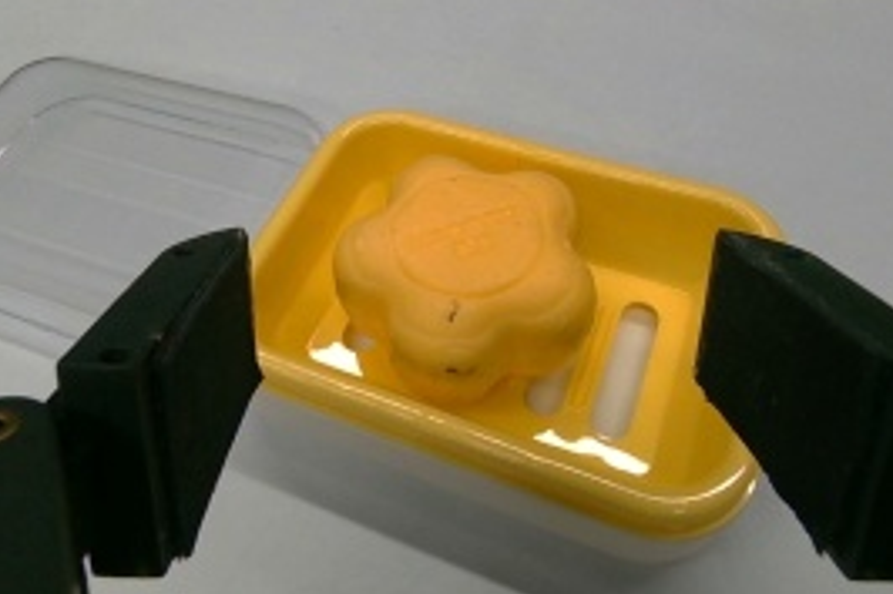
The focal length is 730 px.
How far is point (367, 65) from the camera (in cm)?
28.5
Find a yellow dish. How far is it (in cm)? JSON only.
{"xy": [602, 441], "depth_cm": 18.0}
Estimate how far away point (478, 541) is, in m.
0.177
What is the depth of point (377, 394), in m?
0.161
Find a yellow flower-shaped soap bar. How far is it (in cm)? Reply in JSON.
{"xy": [458, 266], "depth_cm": 16.8}
